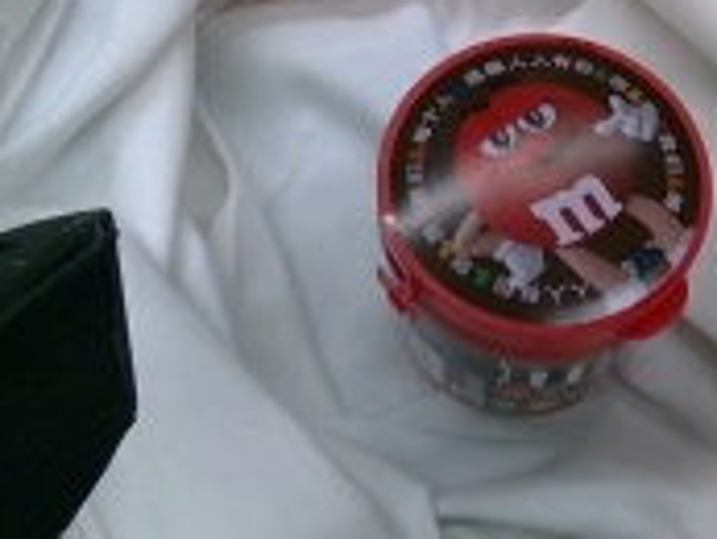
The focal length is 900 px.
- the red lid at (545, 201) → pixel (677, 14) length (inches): 3.9
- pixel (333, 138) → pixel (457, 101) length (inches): 3.8
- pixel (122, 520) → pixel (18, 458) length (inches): 4.1
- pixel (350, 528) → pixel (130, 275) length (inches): 3.0
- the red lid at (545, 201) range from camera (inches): 6.4
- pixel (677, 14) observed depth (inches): 9.0
